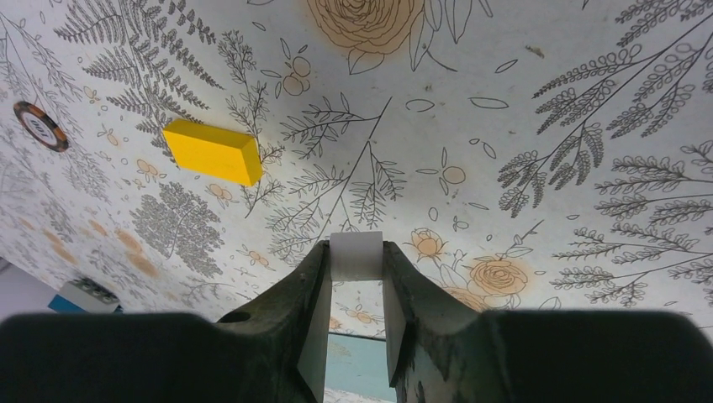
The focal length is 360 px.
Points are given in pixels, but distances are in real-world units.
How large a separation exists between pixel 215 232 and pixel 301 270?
0.179 metres

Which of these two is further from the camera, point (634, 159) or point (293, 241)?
point (293, 241)

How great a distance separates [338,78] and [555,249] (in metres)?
0.117

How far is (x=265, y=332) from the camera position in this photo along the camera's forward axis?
61mm

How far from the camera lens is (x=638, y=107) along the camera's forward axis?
0.357 ft

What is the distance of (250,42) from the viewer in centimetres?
14.7

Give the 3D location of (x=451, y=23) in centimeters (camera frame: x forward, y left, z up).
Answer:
(11.3, -2.9, 5.7)

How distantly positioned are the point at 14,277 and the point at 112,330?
940 mm

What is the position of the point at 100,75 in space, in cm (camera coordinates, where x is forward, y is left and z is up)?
(19.7, 14.2, 7.2)

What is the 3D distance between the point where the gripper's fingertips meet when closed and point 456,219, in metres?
0.050

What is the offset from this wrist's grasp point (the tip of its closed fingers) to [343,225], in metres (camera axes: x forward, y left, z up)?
(0.053, 0.008, 0.007)

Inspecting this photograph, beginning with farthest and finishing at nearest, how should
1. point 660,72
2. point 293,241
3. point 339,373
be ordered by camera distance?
1. point 339,373
2. point 293,241
3. point 660,72

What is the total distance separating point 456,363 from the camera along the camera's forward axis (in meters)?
0.047

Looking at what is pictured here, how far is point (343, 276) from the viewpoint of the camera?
145 mm

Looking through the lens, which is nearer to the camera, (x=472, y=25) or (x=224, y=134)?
(x=472, y=25)

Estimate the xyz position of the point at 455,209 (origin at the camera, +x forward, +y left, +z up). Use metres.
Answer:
(0.163, -0.043, -0.002)

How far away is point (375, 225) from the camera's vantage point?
0.192 meters

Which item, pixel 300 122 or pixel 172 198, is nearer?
pixel 300 122

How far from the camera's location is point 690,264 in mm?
136

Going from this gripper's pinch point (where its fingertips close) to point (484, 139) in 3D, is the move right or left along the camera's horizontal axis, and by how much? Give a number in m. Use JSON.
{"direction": "right", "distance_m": 0.047}

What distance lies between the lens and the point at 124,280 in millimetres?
436

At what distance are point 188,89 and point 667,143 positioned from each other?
195 millimetres

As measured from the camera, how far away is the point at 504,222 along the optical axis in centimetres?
15.8

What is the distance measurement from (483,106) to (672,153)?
0.060 metres

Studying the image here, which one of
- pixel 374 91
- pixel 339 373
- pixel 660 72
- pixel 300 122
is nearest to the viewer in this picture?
pixel 660 72

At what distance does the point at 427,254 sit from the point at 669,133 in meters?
0.111

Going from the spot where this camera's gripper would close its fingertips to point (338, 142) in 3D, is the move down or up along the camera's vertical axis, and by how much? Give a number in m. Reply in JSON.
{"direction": "up", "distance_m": 0.047}
